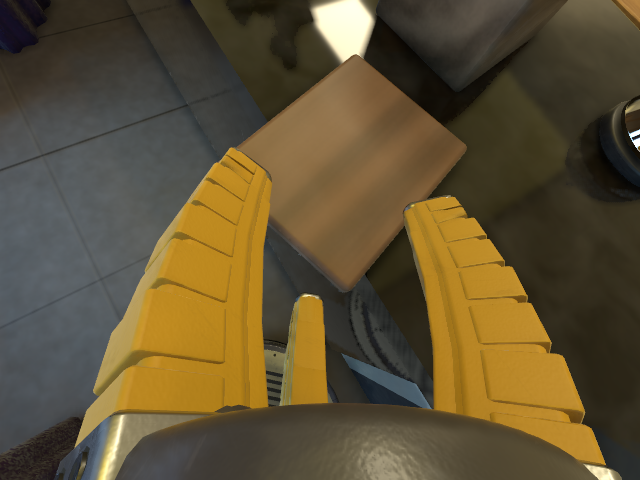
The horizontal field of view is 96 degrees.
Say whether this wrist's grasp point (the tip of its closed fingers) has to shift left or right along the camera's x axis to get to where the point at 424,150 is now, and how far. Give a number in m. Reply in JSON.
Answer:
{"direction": "right", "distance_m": 0.066}

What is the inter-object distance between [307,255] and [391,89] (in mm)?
133

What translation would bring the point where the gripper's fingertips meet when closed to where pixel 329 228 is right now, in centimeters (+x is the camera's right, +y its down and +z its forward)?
(0.2, -0.7, 2.8)

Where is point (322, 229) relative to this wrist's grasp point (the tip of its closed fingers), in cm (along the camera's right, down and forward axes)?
(-0.2, -0.7, 2.7)

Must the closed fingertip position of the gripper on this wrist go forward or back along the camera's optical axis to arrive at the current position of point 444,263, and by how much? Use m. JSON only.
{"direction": "back", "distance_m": 0.046}

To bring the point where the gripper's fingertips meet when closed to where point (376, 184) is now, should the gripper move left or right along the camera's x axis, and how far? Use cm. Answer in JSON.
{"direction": "right", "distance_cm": 3.1}

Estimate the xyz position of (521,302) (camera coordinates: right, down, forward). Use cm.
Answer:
(5.1, 1.6, 7.3)

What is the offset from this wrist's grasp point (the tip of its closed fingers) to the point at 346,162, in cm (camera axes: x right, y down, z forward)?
(1.3, -4.9, 4.2)

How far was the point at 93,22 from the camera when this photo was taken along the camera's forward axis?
141.4cm

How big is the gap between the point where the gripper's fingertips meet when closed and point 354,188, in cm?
5.3

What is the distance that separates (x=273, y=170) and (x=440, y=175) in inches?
4.22

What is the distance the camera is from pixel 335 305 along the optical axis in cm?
73.9

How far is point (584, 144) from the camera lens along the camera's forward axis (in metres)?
0.241

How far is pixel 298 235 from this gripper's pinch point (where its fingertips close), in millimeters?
29

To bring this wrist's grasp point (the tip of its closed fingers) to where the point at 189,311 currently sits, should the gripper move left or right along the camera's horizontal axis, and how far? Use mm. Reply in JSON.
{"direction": "left", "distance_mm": 27}

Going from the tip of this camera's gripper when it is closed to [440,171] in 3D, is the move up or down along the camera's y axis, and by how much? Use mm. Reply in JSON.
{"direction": "up", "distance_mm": 46}

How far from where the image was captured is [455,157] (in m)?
0.193

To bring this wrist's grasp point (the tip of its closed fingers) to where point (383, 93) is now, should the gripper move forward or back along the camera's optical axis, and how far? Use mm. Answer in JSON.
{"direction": "forward", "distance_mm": 62}

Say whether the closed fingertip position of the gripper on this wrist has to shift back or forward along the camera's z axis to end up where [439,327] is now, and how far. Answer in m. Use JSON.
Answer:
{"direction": "back", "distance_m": 0.062}

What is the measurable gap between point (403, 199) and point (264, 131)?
9.4 centimetres
